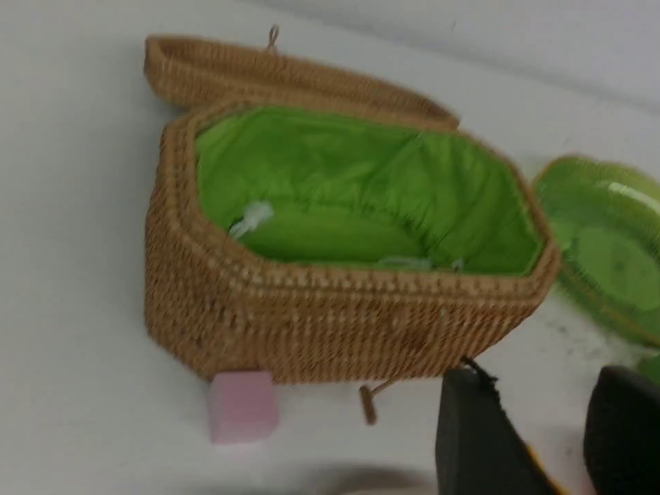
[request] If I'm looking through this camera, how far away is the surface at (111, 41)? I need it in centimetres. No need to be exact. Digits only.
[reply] 57
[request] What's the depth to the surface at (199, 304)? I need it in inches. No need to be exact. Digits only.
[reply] 14
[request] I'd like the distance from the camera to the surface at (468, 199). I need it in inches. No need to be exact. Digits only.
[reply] 19
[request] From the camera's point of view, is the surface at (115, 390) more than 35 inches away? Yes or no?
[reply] no
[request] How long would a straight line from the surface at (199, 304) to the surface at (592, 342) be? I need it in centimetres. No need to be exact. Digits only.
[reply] 37
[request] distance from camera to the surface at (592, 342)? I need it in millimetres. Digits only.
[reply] 558
